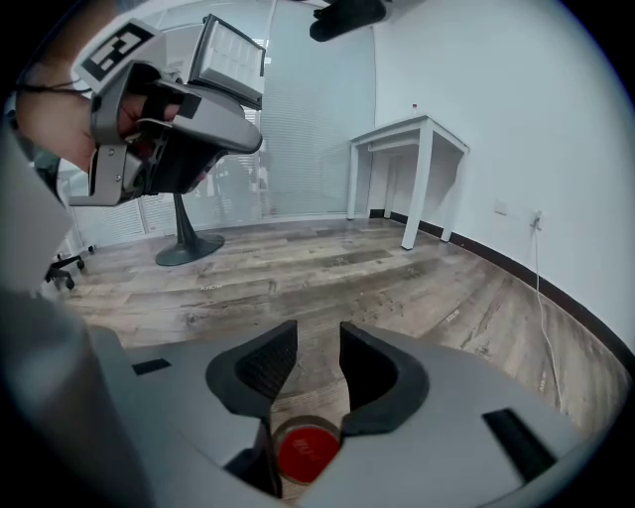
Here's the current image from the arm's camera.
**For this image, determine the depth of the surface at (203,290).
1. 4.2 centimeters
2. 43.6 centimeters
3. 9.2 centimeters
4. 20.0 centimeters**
2

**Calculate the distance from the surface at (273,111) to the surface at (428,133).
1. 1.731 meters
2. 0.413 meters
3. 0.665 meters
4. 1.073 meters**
4

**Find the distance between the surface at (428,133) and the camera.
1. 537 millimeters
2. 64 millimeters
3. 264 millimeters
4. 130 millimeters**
1

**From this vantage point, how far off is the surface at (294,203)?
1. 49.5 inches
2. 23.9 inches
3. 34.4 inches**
1

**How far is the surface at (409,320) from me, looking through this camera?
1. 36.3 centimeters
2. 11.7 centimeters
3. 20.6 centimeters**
1

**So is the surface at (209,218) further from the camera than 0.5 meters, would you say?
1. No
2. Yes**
2

